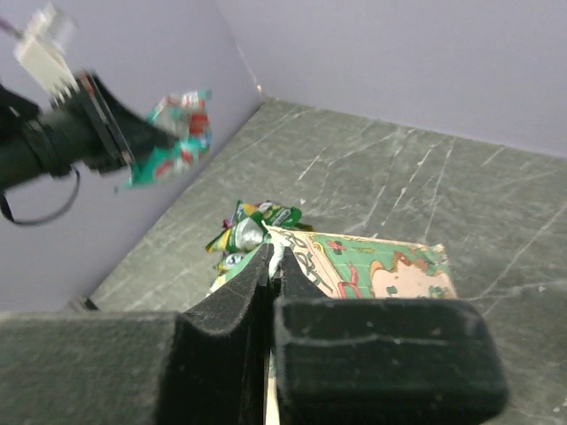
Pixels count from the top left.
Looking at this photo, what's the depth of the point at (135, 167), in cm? 38.1 centimeters.
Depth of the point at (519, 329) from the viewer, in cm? It's 48.1 centimeters away.
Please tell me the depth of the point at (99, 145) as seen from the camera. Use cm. It's about 35.2 centimeters away.
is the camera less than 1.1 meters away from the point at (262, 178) Yes
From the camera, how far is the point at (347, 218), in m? It's 0.684 meters away.
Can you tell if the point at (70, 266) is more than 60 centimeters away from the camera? Yes
